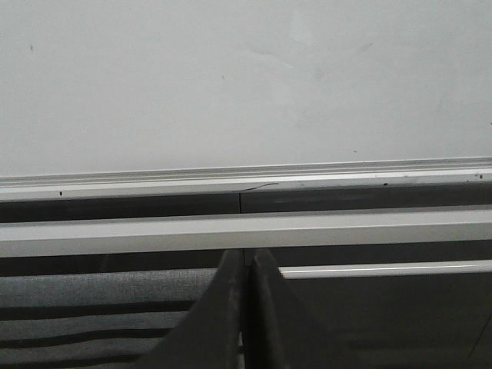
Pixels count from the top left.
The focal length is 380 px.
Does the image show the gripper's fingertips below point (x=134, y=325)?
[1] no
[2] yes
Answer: 1
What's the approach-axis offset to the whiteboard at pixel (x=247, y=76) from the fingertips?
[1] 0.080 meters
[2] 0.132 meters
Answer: 2
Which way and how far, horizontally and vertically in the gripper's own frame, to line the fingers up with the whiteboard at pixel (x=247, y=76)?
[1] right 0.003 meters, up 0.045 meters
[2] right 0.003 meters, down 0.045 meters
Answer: 1
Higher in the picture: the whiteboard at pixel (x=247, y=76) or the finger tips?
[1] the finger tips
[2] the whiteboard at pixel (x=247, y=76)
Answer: 2
